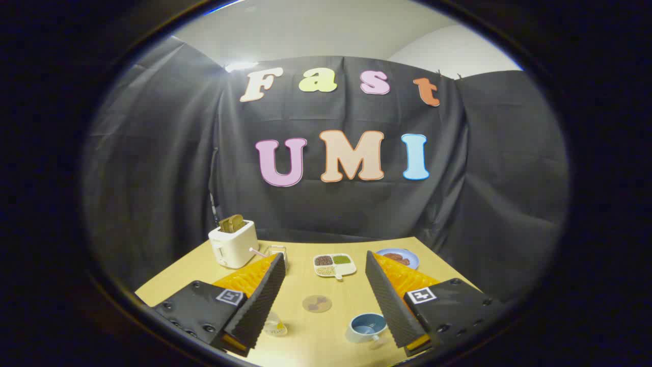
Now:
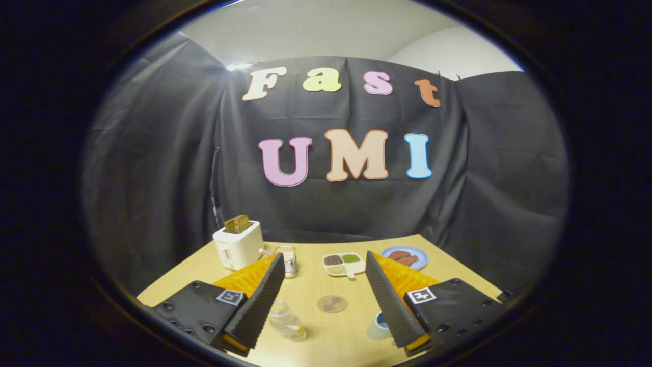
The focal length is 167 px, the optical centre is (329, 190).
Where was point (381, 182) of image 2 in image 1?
[377, 183]
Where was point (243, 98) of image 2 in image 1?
[241, 99]
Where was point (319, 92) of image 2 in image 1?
[315, 92]
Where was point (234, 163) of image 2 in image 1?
[231, 164]
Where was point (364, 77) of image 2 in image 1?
[361, 77]
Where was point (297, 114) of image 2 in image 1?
[293, 115]
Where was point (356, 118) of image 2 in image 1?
[352, 118]
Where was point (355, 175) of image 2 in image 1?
[350, 176]
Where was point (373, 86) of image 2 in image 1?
[369, 86]
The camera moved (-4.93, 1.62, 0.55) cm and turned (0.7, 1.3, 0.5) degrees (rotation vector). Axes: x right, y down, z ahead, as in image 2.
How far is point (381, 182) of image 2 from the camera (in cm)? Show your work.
In image 1: (377, 183)
Lens distortion: small
Without the rotation = (377, 183) rotated by (-0.7, -1.3, -0.5) degrees = (373, 185)
Disparity in x = 373 - 381 = -8 px, too small to triangulate
Depth ~ 92.6 cm
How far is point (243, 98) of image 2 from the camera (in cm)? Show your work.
In image 1: (241, 99)
Lens distortion: too large to triangulate
Depth ~ 83.6 cm
